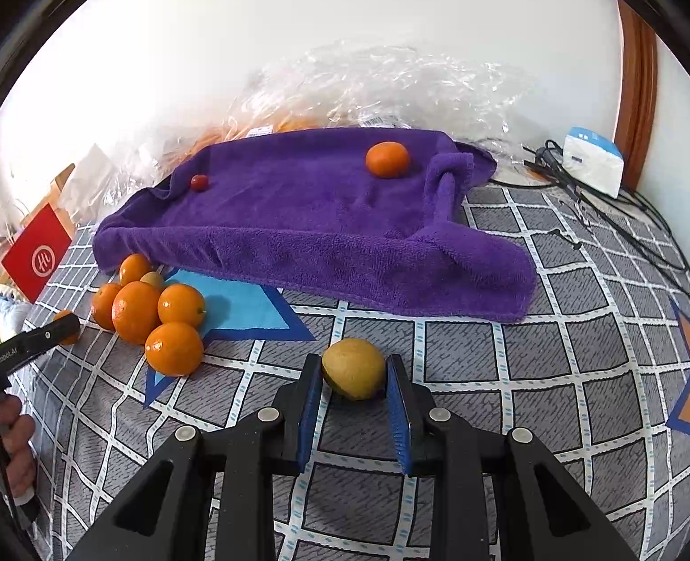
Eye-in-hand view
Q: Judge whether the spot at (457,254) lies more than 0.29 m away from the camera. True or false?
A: False
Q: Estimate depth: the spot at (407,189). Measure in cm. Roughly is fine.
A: 22 cm
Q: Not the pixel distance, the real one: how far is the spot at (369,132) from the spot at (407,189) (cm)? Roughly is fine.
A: 10 cm
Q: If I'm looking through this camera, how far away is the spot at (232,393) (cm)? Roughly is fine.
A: 12 cm
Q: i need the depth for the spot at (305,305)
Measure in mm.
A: 157 mm
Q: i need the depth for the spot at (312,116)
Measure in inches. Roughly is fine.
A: 14 in
